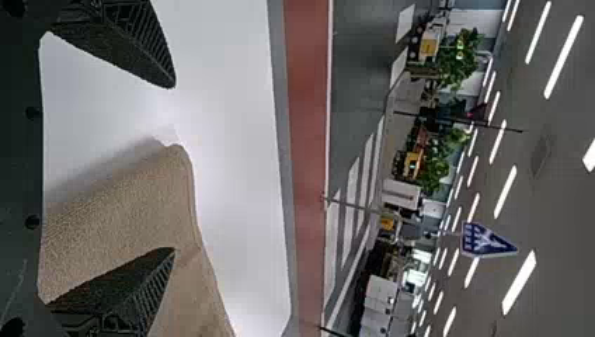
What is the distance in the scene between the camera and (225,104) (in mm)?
400

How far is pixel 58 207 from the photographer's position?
238 millimetres

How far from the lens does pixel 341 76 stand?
3.396 m

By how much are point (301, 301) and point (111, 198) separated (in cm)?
394.9

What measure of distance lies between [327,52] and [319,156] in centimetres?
106.3

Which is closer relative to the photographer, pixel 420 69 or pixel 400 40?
pixel 400 40

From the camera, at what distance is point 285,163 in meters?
2.558

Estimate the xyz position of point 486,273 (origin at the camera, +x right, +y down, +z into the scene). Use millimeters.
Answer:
(3780, 2124, 6041)

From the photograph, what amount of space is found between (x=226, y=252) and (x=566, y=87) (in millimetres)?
5976

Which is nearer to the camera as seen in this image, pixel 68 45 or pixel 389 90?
pixel 68 45

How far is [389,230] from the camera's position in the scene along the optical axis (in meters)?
8.814

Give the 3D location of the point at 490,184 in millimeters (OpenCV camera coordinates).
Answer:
(4658, 420, 7294)

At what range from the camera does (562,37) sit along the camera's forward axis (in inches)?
203.06

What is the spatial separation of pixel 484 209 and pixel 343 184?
4.868 metres

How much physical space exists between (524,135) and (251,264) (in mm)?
6991

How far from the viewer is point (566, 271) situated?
11.232ft

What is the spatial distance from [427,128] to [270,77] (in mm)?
11336

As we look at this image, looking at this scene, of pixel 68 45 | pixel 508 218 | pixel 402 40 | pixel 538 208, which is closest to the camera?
pixel 68 45

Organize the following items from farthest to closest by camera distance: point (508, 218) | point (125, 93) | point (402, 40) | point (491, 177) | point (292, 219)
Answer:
point (491, 177), point (402, 40), point (508, 218), point (292, 219), point (125, 93)

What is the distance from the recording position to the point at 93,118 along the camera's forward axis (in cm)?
25.0

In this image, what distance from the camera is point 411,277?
413.49 inches

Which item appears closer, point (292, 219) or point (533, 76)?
point (292, 219)

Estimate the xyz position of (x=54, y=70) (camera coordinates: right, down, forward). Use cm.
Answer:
(-17.6, -7.0, 21.7)
